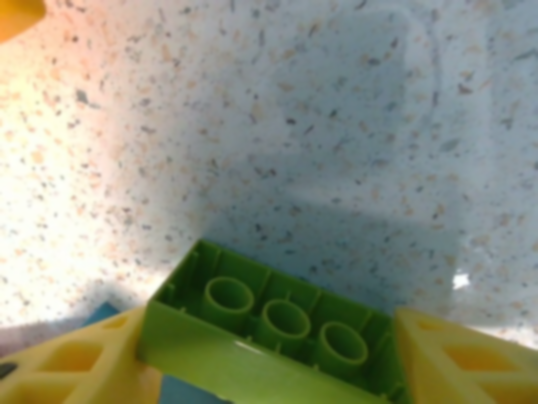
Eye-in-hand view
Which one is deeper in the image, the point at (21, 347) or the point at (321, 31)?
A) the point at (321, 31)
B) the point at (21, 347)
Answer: B)
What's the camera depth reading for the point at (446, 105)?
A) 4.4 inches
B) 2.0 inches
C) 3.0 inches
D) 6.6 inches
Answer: C)
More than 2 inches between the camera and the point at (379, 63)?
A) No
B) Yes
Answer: B)
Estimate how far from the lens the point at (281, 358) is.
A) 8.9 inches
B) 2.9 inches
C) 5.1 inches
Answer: B)
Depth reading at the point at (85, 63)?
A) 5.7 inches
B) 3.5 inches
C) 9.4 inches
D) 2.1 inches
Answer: B)
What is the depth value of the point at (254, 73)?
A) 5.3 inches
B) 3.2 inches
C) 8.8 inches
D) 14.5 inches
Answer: B)
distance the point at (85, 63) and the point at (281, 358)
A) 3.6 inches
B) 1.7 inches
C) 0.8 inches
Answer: A)
